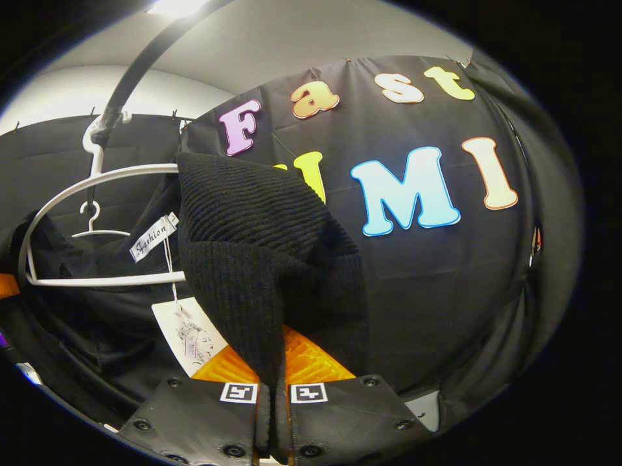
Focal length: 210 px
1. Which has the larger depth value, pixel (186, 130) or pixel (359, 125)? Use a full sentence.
For pixel (186, 130) versus pixel (359, 125), the deeper object is pixel (186, 130).
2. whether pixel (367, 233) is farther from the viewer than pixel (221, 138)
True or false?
false
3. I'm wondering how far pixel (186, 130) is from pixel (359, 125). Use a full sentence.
The distance of pixel (359, 125) from pixel (186, 130) is about 43.7 inches.
